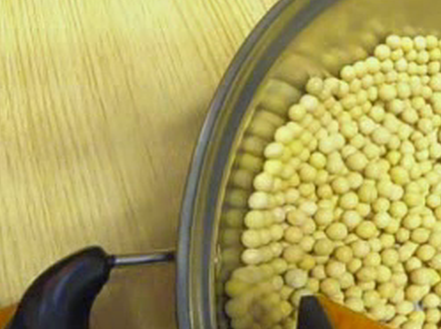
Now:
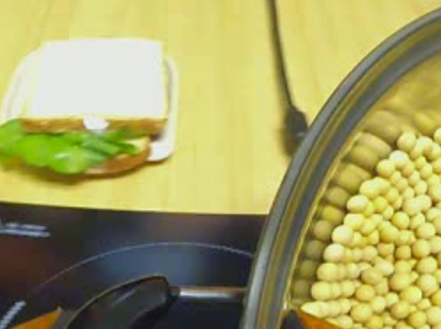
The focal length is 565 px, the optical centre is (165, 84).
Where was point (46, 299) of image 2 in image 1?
out of view
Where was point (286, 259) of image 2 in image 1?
moved
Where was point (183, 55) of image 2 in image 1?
out of view
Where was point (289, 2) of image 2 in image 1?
out of view
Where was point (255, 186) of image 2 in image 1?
out of view
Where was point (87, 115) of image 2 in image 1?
out of view
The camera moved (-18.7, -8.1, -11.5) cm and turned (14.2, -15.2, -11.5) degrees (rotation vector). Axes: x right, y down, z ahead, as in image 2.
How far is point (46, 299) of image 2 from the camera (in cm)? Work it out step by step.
Match in image 1: out of view, so can't triangulate
Depth ≈ 28.6 cm
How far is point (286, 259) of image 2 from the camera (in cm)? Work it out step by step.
Match in image 1: it moved, so can't triangulate
Depth ≈ 12.9 cm
